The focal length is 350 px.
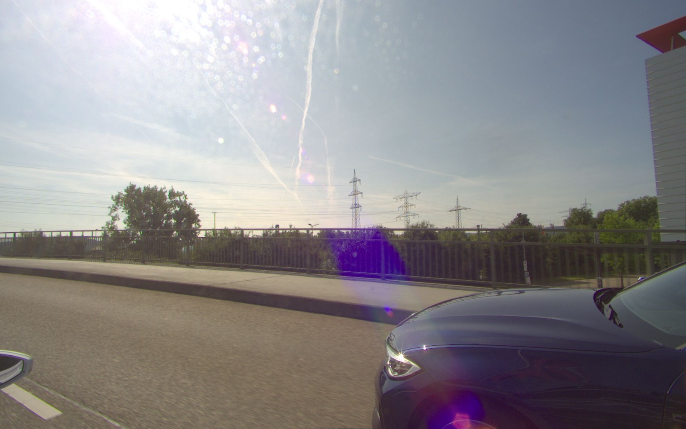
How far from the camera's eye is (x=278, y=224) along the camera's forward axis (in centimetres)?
4354

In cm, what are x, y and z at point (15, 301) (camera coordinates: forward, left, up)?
(712, 665, -156)

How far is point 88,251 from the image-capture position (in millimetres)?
14988

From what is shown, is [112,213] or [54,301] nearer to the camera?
[54,301]

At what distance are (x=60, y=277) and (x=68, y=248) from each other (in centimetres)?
707

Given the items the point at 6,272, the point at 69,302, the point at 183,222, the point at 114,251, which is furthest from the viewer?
the point at 183,222

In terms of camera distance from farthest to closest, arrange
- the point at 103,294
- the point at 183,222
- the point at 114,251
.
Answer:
the point at 183,222 > the point at 114,251 > the point at 103,294

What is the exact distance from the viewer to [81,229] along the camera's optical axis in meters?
15.3

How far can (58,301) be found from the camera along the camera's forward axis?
22.8 feet

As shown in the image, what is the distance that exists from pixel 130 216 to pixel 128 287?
66.6m

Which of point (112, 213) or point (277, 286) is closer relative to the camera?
point (277, 286)

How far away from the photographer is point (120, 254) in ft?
45.7

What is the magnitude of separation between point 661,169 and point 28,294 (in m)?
56.0

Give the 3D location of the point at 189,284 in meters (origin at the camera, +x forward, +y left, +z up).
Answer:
(7.50, 3.28, -1.30)

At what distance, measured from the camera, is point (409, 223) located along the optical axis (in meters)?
54.5

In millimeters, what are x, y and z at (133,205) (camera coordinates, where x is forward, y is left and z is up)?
(66933, 40059, 2963)

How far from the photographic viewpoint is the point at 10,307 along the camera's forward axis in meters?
6.58

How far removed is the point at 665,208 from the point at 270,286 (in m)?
51.4

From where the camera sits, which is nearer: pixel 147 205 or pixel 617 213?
pixel 617 213

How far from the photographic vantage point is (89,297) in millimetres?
7281

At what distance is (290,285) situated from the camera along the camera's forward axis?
7.50 meters

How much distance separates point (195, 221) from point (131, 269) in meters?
61.5

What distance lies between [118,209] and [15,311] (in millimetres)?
70012
